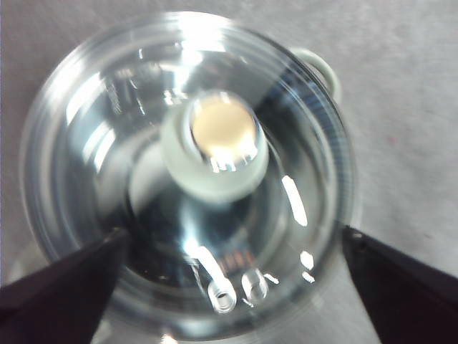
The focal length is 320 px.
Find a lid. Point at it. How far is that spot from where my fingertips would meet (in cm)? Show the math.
Where the fingertips would meet: at (234, 238), depth ≈ 13.3 cm
Lid: at (180, 130), depth ≈ 18.7 cm
Ahead = object depth - fingertip depth = 18.7 - 13.3 = 5.4 cm
Right of the fingertips ≈ -3.1 cm
Down from the fingertips ≈ -5.1 cm
Distance = √(ahead² + right² + down²) = √(5.4² + (-3.1)² + (-5.1)²) = 8.0 cm
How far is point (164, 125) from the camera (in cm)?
20.2
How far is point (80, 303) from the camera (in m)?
0.098
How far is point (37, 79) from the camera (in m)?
0.363
